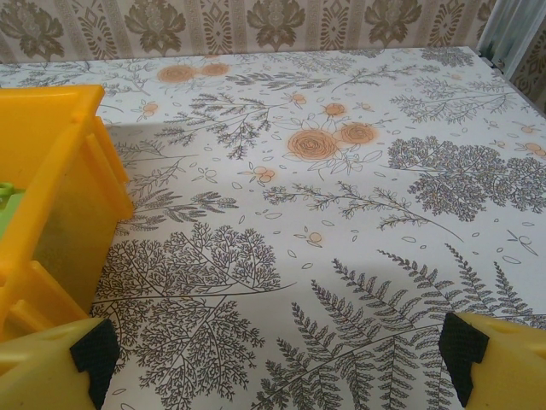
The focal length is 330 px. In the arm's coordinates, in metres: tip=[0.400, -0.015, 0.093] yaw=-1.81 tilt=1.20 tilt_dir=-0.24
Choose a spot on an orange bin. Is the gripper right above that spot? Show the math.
Orange bin: at (60, 160)
Going straight down, the gripper lands at: (281, 402)
Gap right in the picture: about -0.095 m
Gap up in the picture: about 0.078 m
Picture right, in the arm's axes = (cos(yaw), sin(yaw)) = (cos(-1.81), sin(-1.81)) = (-0.237, -0.972)
Picture up, in the arm's axes = (-sin(yaw), cos(yaw)) = (0.972, -0.237)
Move = gap right * picture right + gap up * picture up = -0.095 * (-0.237, -0.972) + 0.078 * (0.972, -0.237) = (0.098, 0.074) m
New position = tip + move = (0.400, -0.015) + (0.098, 0.074) = (0.498, 0.059) m
Length of the move = sqrt(0.098^2 + 0.074^2) = 0.123 m
Lined up (within 0.02 m)? 0.123 >= 0.02, so no
